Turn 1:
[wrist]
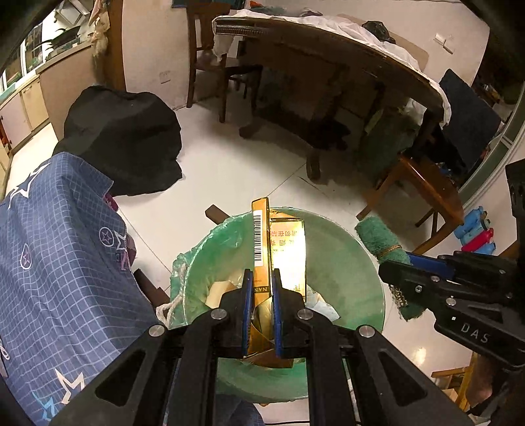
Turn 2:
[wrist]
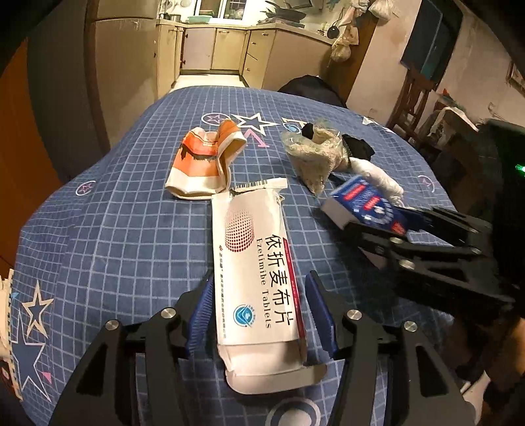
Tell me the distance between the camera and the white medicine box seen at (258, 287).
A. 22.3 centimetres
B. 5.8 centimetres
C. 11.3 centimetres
C
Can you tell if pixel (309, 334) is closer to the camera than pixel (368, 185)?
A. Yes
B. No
A
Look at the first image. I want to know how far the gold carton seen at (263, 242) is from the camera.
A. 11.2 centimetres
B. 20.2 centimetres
A
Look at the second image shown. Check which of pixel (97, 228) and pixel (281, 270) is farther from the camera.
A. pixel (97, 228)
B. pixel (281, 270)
A
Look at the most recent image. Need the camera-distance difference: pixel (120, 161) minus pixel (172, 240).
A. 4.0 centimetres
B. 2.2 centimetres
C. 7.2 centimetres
A
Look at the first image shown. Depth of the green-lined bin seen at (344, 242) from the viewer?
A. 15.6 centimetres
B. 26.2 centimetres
B
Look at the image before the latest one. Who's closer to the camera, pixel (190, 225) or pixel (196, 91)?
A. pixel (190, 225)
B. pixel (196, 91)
A
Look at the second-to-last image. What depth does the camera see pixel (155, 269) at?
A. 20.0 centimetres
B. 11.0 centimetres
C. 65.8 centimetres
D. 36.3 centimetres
C
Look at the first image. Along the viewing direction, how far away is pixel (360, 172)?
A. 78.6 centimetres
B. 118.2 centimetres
B
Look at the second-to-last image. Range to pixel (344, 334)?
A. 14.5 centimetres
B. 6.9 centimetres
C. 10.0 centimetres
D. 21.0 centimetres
B
